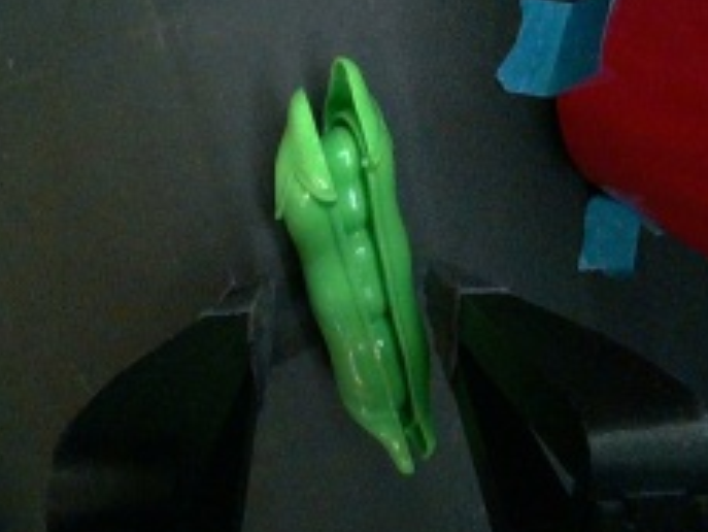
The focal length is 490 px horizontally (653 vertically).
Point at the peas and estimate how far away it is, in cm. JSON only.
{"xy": [341, 202], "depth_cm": 13.6}
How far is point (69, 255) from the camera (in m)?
0.15
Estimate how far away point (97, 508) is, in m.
0.07
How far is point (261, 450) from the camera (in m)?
0.16
